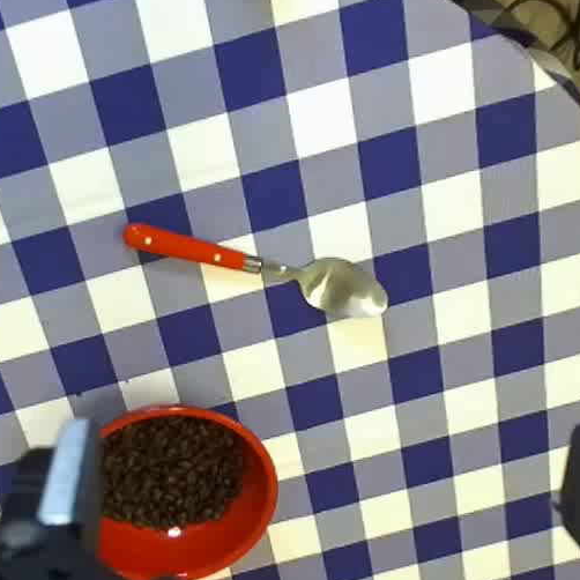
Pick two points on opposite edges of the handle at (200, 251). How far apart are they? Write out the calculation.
Real span ≈ 8.8 cm
Endpoints: (123, 232), (245, 263)
Span in the image = √((245 - 123)² + (263 - 232)²) = 126 px
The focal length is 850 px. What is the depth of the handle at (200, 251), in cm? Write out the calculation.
Distance from the camera = focal length · real span / span in the image = 850 · 8.8 / 126 = 59.4 cm
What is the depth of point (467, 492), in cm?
71.4
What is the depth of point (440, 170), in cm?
58.1
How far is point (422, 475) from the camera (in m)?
0.701
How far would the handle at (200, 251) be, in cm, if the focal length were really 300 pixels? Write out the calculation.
Distance from the camera = focal length · real span / span in the image = 300 · 8.8 / 126 = 21.0 cm
